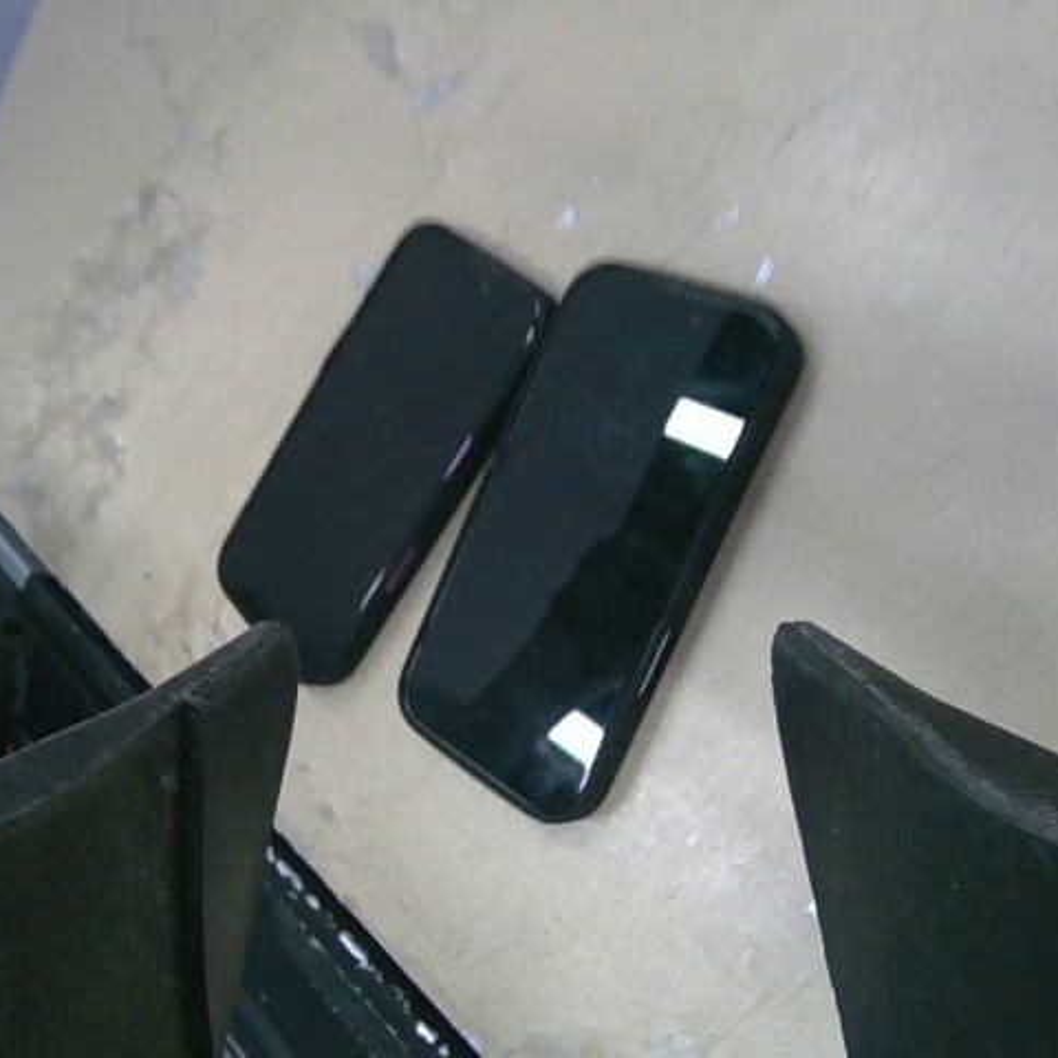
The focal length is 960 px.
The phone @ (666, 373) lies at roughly 10 inches from the camera.
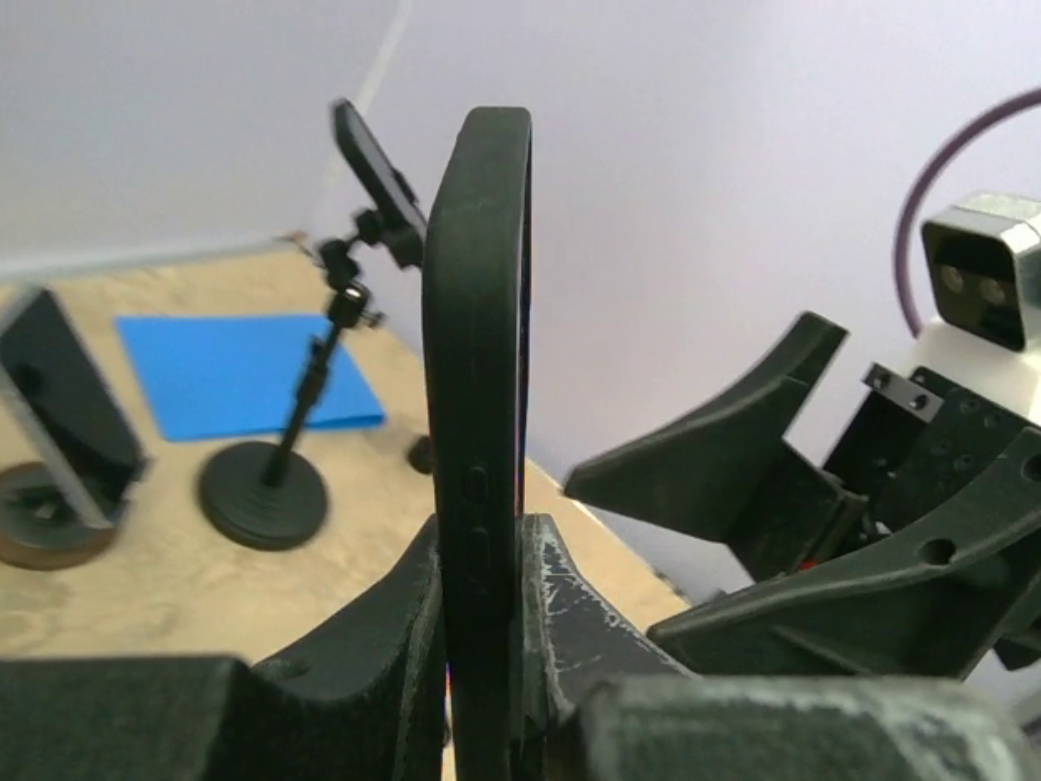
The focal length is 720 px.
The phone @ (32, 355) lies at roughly 16 inches from the camera.
